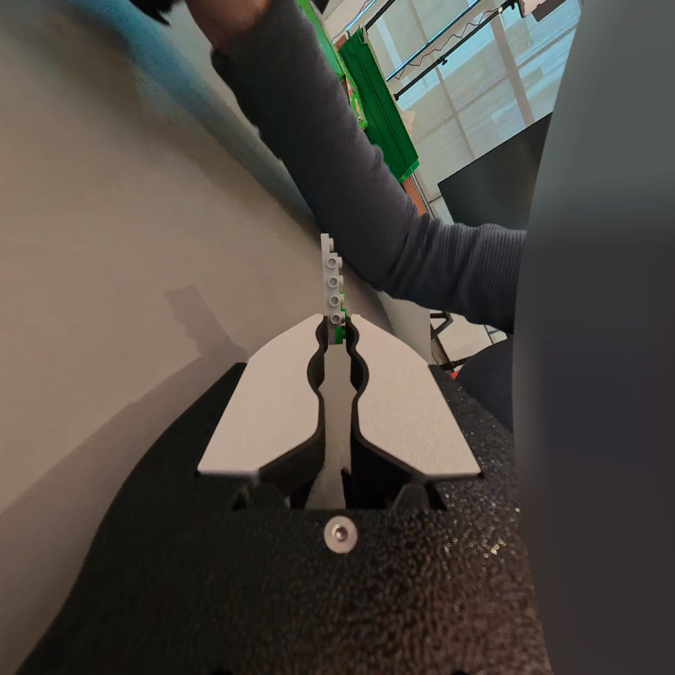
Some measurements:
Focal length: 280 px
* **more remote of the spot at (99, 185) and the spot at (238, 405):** The spot at (99, 185)
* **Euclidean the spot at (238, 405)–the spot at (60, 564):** 5.5 cm
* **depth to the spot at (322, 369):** 10.4 cm
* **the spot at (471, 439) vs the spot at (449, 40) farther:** The spot at (449, 40)
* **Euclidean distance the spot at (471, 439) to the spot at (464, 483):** 1.2 cm
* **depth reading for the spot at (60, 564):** 6.9 cm
